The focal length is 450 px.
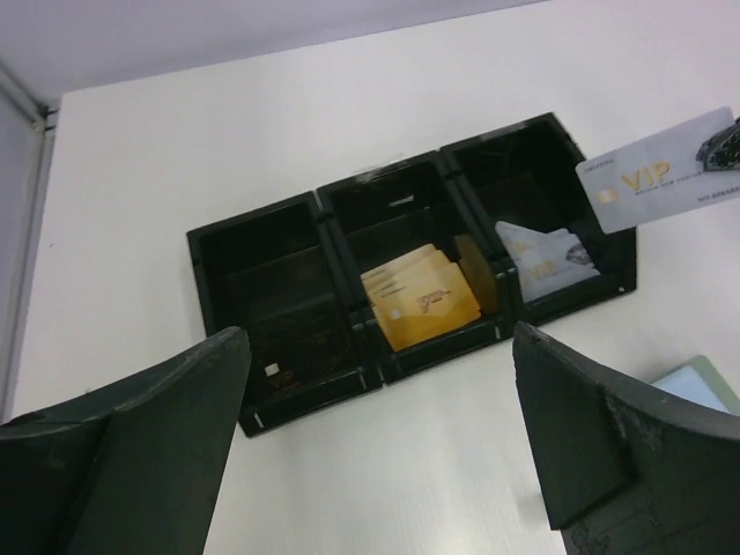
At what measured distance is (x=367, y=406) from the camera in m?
0.398

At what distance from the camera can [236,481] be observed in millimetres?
378

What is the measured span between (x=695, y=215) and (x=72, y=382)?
64.1cm

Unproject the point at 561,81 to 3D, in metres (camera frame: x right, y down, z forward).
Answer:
(0.231, -0.245, 0.557)

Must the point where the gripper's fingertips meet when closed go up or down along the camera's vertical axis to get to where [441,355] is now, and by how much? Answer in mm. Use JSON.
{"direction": "down", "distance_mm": 46}

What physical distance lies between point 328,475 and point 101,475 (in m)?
0.332

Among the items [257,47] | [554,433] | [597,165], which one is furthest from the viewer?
[257,47]

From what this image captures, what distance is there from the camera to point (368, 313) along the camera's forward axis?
0.351 meters

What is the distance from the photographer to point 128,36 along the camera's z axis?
57.4cm

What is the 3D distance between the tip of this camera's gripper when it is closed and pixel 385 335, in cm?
26.9

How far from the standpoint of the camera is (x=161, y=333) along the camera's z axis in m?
0.443

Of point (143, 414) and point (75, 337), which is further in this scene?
point (75, 337)

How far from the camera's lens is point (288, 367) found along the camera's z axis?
0.408m

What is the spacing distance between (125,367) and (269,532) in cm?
20.8

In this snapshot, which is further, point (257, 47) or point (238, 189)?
point (257, 47)

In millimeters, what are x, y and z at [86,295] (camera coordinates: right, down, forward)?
(-303, 18, 468)

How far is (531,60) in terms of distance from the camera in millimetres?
576

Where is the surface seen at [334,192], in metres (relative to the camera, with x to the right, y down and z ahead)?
(-0.037, -0.077, 0.408)

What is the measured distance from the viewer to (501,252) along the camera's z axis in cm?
36.7

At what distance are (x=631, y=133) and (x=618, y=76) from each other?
94 mm

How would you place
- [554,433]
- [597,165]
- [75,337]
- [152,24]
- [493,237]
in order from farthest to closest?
1. [152,24]
2. [75,337]
3. [493,237]
4. [597,165]
5. [554,433]

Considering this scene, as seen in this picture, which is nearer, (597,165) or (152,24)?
(597,165)

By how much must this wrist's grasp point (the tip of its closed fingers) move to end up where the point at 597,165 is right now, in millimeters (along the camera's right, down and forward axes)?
(148, -95, 152)

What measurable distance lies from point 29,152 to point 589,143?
72.1 centimetres

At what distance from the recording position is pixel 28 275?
1.623 feet

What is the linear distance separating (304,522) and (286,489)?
29 millimetres

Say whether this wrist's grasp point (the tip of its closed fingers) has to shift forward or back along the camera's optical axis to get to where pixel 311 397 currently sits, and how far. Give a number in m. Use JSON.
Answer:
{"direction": "forward", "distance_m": 0.217}
